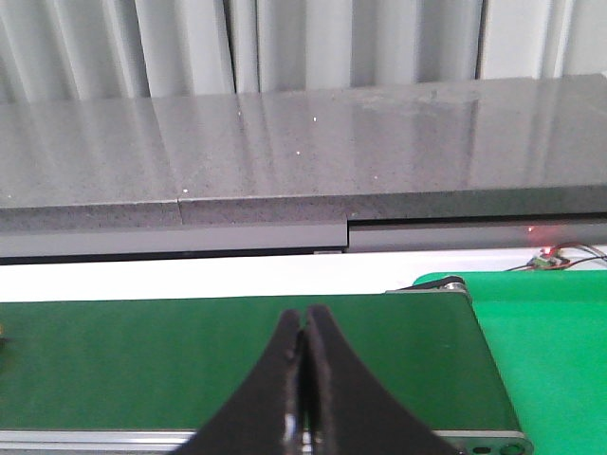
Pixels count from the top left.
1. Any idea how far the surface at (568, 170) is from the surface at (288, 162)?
About 0.374 m apart.
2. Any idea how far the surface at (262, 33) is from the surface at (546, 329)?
About 0.844 m apart.
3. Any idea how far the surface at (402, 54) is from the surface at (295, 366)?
About 1.091 m apart.
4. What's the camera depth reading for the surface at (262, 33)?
I'd say 1.051 m.
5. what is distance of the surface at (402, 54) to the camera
Depth: 1.074 m.
